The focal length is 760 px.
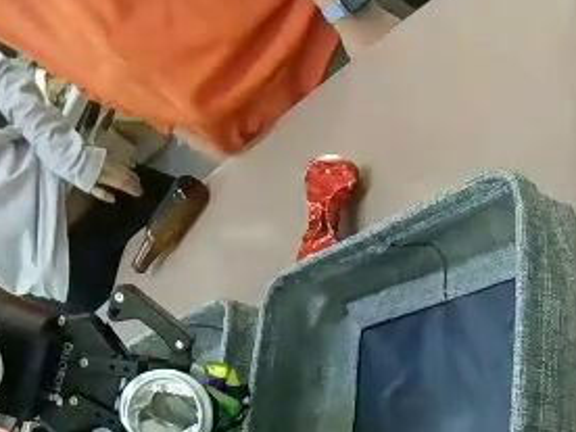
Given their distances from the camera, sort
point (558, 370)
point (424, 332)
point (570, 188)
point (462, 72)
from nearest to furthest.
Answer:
point (558, 370) < point (570, 188) < point (424, 332) < point (462, 72)

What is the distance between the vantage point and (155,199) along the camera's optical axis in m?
1.462

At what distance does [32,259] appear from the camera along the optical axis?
4.496ft

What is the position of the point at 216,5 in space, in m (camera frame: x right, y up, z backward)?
(-0.088, 0.256, -0.888)

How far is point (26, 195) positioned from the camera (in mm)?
1348

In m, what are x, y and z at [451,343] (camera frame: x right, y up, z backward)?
(0.119, -0.092, -0.533)

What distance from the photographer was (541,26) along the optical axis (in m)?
0.586

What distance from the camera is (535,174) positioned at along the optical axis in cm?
53.5

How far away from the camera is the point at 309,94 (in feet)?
3.071

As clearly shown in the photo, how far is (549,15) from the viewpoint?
0.581m

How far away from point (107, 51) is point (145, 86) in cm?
6.9

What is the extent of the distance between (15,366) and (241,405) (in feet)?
0.484

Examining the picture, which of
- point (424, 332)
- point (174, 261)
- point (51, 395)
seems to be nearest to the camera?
point (51, 395)

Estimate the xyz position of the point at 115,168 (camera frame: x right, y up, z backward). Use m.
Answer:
(-0.324, 0.094, -1.397)

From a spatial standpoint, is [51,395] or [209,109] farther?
[209,109]

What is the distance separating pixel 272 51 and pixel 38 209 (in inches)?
25.49

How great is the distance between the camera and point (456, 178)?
619 mm

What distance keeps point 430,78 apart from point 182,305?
0.515m

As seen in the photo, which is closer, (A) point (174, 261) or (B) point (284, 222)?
(B) point (284, 222)

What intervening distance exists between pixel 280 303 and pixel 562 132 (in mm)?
270

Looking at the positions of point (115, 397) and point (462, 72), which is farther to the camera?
point (462, 72)

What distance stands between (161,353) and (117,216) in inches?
39.42

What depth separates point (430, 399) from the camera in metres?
0.535
